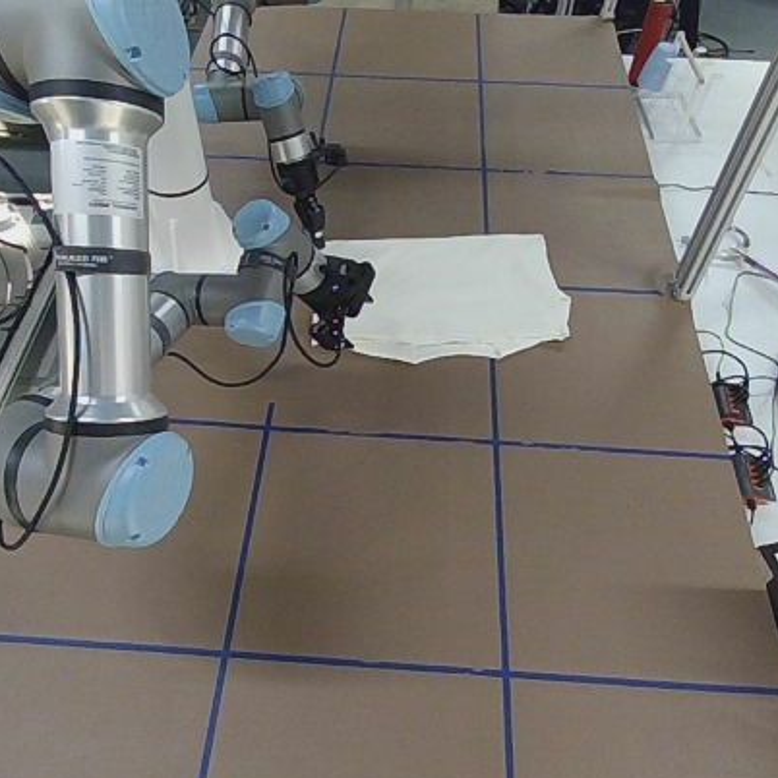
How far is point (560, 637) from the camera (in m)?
1.03
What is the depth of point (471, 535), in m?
1.13
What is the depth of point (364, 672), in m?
1.00
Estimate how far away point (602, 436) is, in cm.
124.3
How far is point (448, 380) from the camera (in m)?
1.31
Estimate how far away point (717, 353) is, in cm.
148.1
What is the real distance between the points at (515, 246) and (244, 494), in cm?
78.1
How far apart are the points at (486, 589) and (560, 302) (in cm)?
63.8
